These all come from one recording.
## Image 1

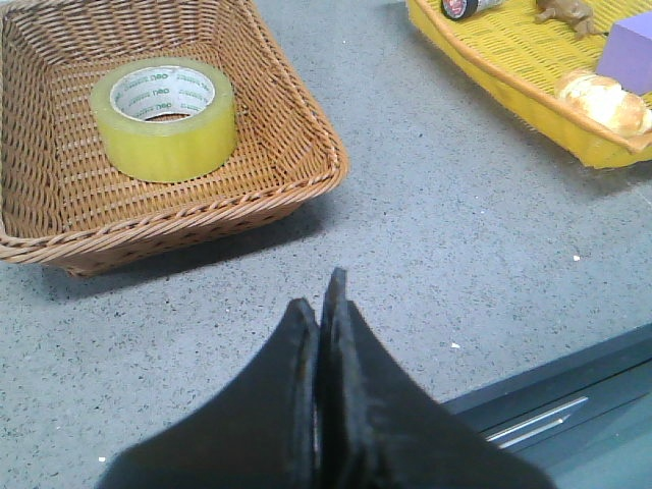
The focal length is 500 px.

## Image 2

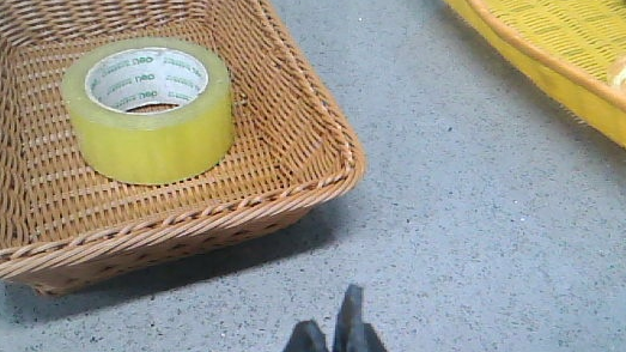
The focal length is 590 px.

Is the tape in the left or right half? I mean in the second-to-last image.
left
